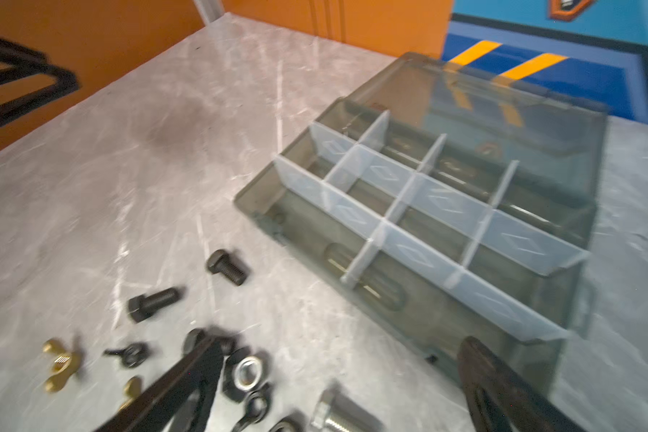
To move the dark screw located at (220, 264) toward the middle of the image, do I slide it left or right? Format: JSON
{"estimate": "right"}

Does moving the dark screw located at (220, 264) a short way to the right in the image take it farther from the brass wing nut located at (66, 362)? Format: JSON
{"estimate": "yes"}

